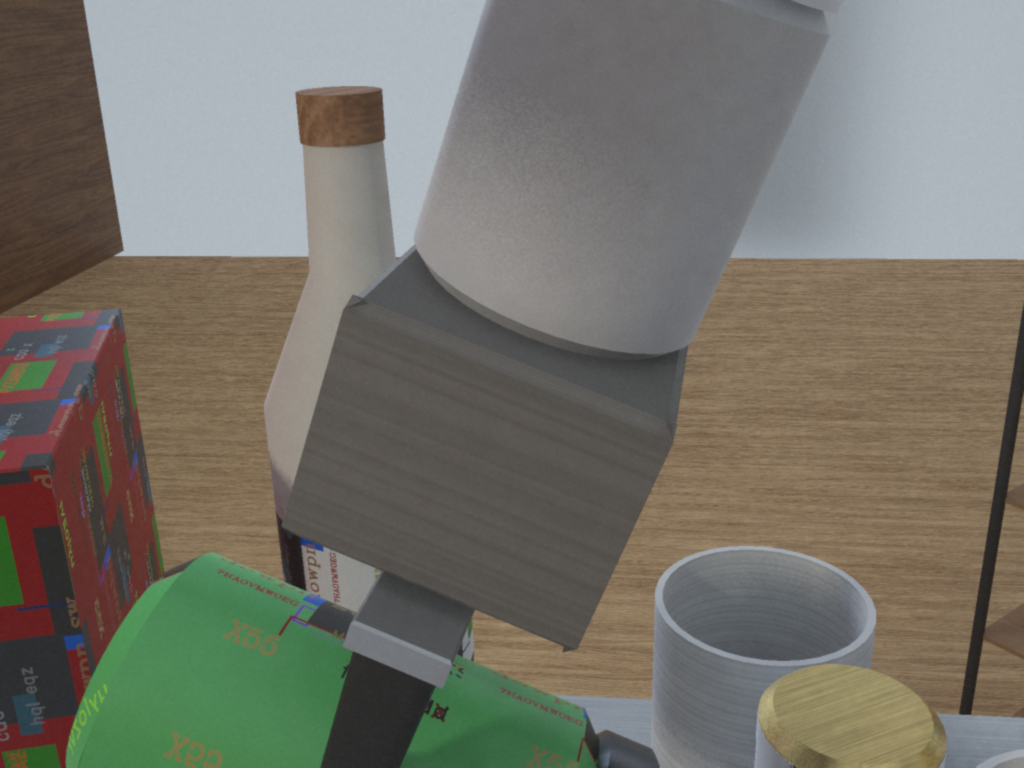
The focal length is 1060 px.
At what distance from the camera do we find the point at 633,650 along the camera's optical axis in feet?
6.794

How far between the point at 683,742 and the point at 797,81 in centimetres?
31.9

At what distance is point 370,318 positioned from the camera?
164mm

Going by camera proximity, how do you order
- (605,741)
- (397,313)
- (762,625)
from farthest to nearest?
(762,625)
(605,741)
(397,313)

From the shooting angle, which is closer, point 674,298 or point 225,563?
point 674,298

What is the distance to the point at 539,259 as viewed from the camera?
164 mm

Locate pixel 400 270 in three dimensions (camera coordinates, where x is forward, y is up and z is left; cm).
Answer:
(17.9, 1.9, 1.9)

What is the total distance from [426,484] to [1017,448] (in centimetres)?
304.3

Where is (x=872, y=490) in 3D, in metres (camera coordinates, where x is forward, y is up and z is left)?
(2.671, -0.268, -0.907)

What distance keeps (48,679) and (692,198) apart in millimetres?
283

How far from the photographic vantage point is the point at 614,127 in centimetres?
15.4

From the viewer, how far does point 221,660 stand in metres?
0.224

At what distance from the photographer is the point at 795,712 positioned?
311 millimetres

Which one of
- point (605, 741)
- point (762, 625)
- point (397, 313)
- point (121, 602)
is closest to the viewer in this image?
point (397, 313)

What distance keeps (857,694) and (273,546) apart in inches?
89.82

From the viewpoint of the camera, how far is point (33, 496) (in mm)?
321

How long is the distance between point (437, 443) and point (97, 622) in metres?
0.244

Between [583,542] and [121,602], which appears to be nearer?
[583,542]

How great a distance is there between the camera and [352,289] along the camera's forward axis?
37.7 centimetres

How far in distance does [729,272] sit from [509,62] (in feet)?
14.921

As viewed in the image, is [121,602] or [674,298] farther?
[121,602]

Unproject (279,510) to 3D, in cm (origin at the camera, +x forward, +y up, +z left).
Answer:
(40.7, -4.8, 8.9)

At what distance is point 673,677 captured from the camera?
414 mm
